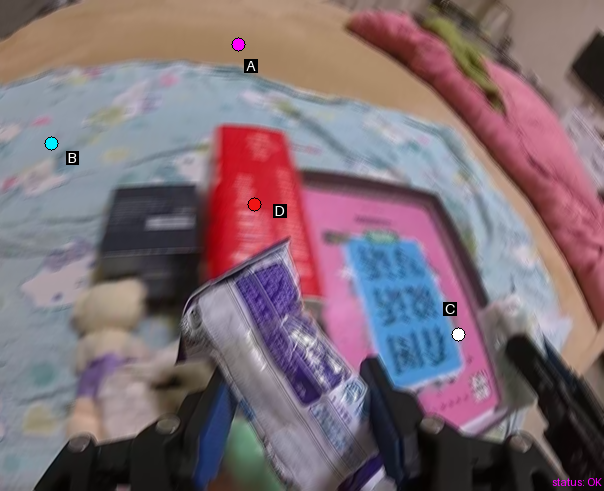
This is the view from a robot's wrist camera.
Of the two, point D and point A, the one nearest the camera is point D.
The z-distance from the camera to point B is 0.282 m.
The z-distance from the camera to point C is 0.313 m.
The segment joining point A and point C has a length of 0.688 m.
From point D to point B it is 0.307 m.
